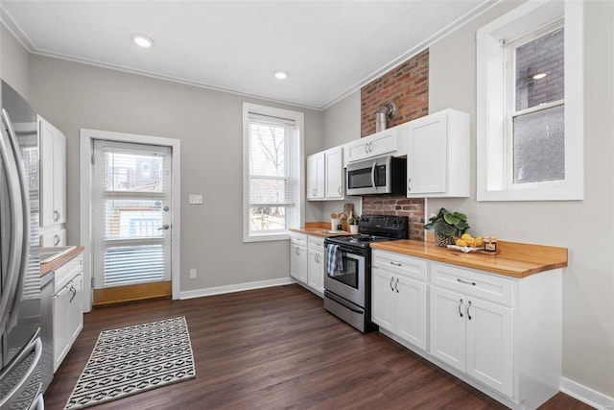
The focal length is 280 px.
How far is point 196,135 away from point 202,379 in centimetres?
298

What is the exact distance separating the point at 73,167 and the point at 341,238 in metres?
3.19

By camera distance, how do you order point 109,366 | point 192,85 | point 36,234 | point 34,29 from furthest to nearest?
point 192,85 → point 34,29 → point 109,366 → point 36,234

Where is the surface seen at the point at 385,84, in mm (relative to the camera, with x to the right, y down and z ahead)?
(974, -1493, 3473)

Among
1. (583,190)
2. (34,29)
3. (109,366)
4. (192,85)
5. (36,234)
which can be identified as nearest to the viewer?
(36,234)

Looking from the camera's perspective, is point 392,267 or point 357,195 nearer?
point 392,267

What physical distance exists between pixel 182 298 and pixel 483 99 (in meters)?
4.06

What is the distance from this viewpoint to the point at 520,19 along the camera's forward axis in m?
2.15

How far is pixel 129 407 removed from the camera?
1763mm

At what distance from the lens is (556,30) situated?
2086mm

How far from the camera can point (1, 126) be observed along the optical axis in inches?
36.9

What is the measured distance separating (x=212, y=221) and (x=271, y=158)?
1.34 meters

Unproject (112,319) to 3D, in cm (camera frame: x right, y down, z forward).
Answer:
(-215, 126, 309)

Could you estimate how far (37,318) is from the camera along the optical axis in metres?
1.18

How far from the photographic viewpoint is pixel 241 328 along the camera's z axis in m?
2.86

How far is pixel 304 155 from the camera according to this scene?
15.2 feet

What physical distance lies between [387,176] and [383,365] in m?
1.75

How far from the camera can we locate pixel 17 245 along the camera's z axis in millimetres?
984

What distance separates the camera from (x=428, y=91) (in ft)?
9.55

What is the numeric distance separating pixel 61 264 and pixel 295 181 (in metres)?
3.17

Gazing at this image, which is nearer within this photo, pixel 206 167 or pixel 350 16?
pixel 350 16

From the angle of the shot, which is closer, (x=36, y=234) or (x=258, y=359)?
(x=36, y=234)

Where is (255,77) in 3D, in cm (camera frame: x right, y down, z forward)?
(-67, -167, 366)
